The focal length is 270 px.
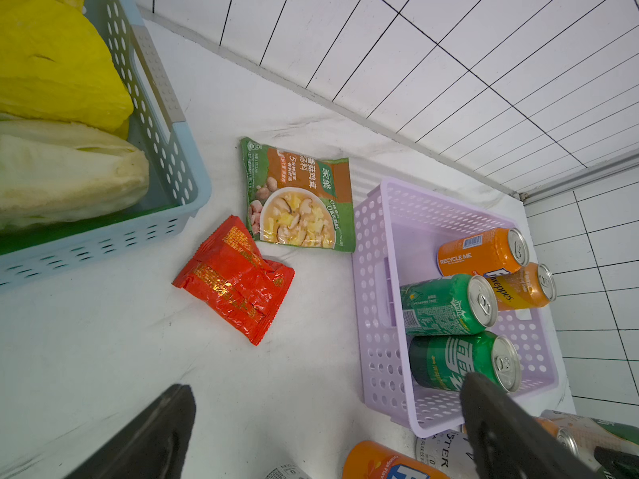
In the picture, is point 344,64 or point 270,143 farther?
point 344,64

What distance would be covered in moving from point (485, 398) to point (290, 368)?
23.6 centimetres

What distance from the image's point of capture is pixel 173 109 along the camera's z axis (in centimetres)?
20.0

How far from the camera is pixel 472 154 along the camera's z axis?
60.3 cm

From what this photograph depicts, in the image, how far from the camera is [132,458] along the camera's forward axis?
0.198 feet

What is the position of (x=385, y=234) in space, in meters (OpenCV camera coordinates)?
(0.074, -0.005, 0.305)

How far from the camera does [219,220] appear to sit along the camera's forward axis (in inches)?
11.14

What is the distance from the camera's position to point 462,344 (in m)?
0.308

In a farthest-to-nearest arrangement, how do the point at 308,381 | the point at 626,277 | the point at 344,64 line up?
the point at 626,277, the point at 344,64, the point at 308,381

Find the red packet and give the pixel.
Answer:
(235, 282)

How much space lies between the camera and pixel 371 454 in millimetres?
270

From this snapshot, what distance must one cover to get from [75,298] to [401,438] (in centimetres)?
37.6

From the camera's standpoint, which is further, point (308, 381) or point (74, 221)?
point (308, 381)

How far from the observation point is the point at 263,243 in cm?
30.3

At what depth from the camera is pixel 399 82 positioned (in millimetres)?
425

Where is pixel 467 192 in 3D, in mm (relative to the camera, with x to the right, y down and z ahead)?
(317, -95, 592)

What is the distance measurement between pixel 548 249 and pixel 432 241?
1.511ft

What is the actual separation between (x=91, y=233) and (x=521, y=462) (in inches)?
8.62
